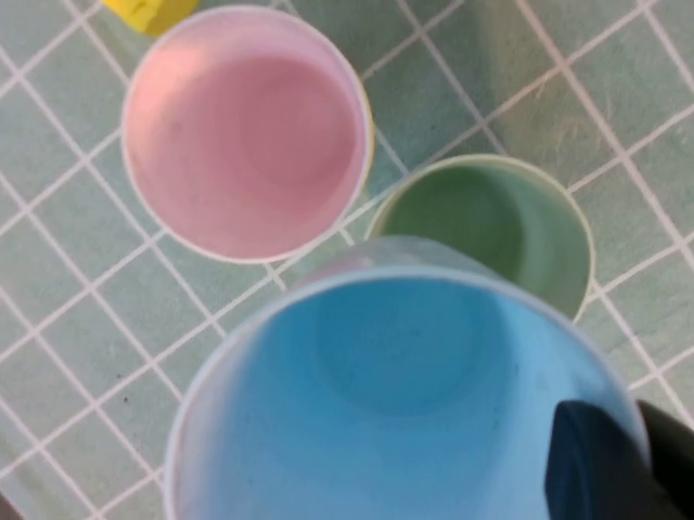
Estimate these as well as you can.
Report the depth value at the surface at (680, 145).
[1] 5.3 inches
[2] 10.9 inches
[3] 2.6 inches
[2] 10.9 inches

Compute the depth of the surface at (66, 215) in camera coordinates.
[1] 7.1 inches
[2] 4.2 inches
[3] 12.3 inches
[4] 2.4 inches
[3] 12.3 inches

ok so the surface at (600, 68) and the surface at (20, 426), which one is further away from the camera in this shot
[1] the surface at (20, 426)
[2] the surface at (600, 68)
[1] the surface at (20, 426)

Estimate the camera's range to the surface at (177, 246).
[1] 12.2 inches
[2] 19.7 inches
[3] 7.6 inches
[1] 12.2 inches

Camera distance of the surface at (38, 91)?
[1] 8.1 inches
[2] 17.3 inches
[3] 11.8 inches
[3] 11.8 inches

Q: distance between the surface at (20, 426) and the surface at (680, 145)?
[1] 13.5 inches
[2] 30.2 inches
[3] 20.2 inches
[1] 13.5 inches

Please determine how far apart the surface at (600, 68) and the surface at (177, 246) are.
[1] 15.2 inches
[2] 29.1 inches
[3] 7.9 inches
[3] 7.9 inches

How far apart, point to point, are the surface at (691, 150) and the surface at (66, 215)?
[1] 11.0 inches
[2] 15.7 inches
[1] 11.0 inches

